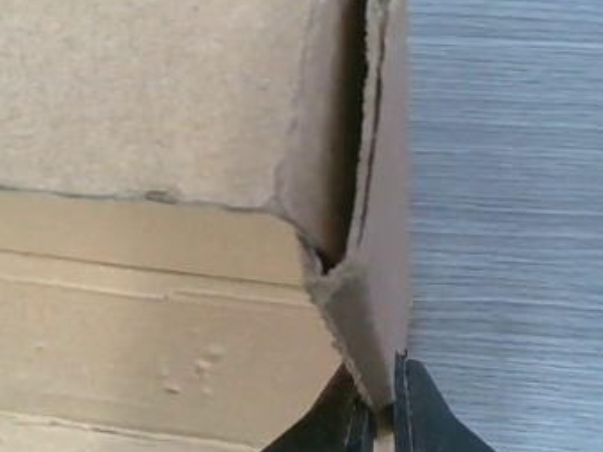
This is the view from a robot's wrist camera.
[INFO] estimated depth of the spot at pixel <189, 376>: 24.8 centimeters
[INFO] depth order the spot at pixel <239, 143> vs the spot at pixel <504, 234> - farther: The spot at pixel <504, 234>
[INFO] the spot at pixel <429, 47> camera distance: 25.9 centimeters
